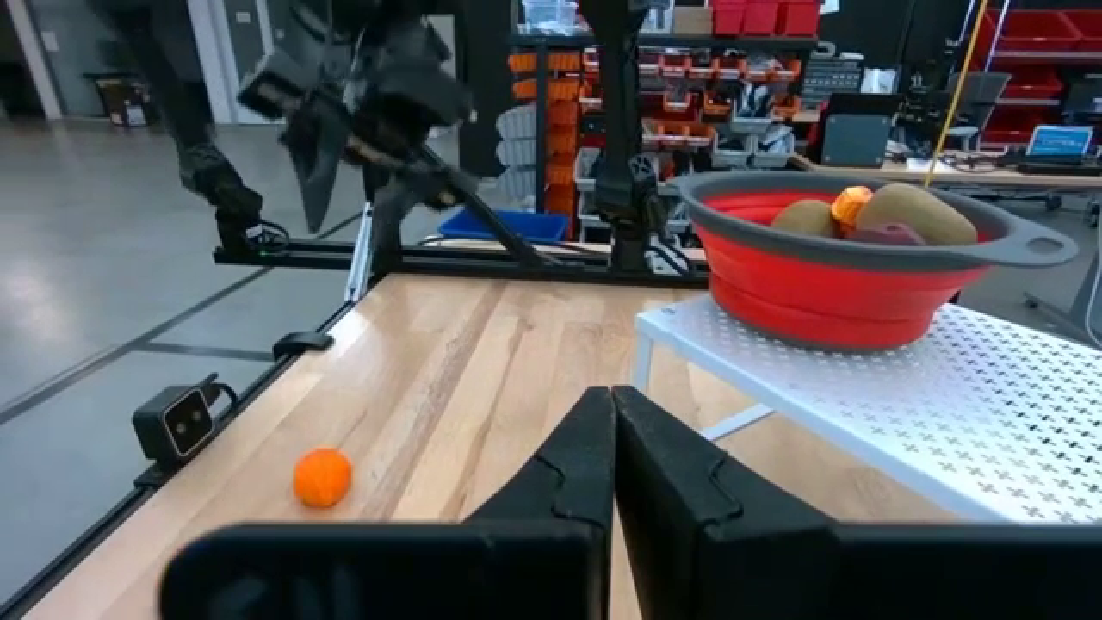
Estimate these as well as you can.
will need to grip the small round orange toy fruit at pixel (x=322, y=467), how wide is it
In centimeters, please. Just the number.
3.9

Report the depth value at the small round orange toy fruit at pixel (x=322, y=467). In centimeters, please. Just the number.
40.3

